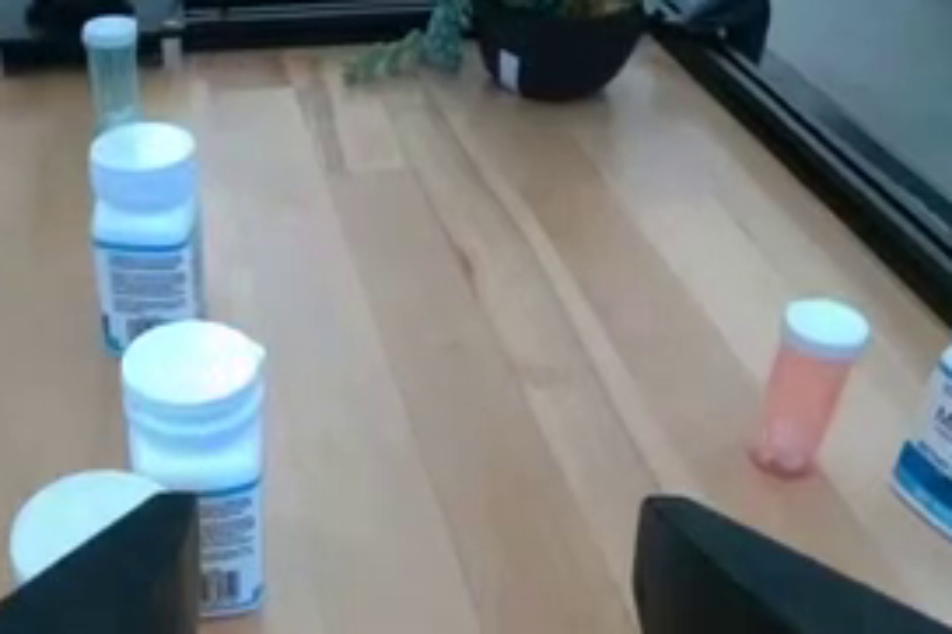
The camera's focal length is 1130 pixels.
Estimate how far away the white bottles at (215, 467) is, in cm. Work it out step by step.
Real size: about 3.8 cm
Edge pixels: (131, 467), (264, 467)
Size in the image = 264 - 131 = 133 px
Depth = focal length * real size / size in the image = 1130 * 3.8 / 133 = 32.3 cm
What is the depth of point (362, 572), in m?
0.368
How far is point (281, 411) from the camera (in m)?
0.432
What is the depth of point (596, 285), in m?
0.502
